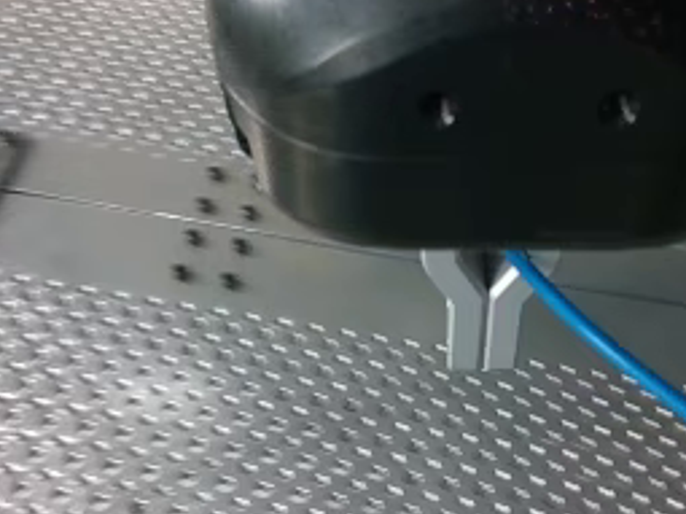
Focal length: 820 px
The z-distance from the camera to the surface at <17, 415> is 46.5 cm.
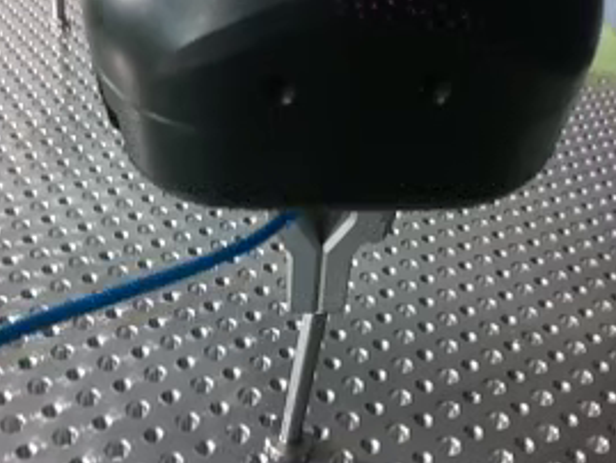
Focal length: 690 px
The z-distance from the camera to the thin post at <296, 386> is 23.7 cm.
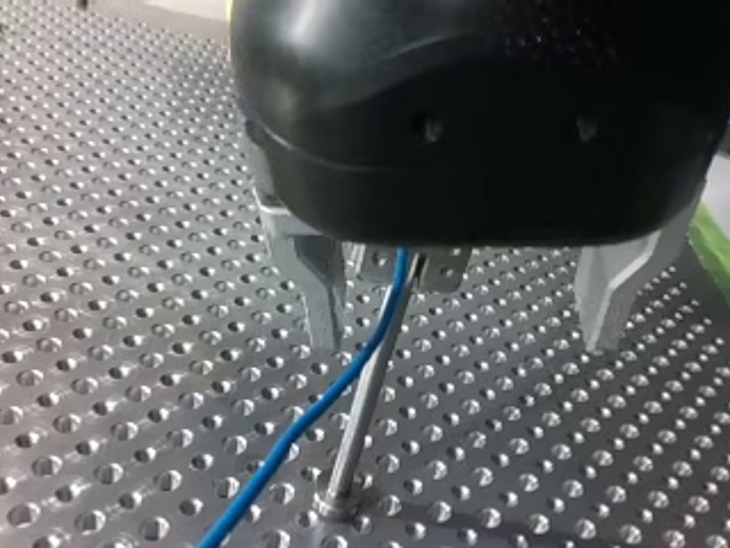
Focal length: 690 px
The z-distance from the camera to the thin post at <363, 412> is 22.6 cm.
